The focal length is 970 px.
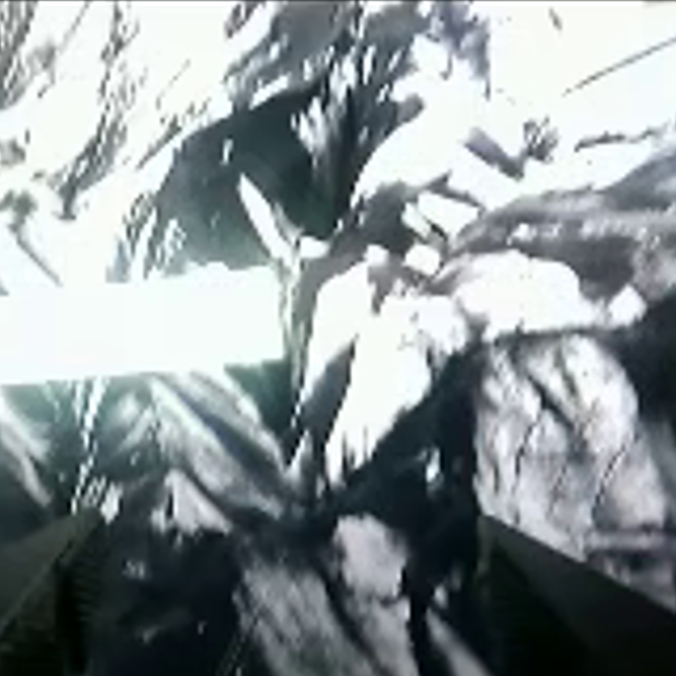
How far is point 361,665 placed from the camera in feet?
1.243

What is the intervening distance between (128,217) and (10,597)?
0.250 m

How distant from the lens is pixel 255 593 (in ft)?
1.242

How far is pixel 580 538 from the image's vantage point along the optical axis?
13.91 inches

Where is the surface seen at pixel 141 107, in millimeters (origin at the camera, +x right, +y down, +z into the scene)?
(-68, -80, 339)

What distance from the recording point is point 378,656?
37.7 centimetres

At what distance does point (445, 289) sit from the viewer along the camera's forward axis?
339mm

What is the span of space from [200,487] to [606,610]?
0.272 m

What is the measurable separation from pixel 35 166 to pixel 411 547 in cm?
19.7

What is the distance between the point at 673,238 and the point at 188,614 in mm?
230

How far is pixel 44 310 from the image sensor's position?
1.189ft

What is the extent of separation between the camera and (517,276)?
0.334 m

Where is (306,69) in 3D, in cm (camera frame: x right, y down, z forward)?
(-1.1, -8.8, 32.7)

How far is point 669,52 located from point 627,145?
1.13 inches

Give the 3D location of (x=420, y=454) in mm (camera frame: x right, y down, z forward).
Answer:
(30, 42, 355)

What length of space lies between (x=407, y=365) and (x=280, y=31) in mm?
120

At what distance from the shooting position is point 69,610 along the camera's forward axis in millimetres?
130

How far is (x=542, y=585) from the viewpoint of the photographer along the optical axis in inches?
4.85
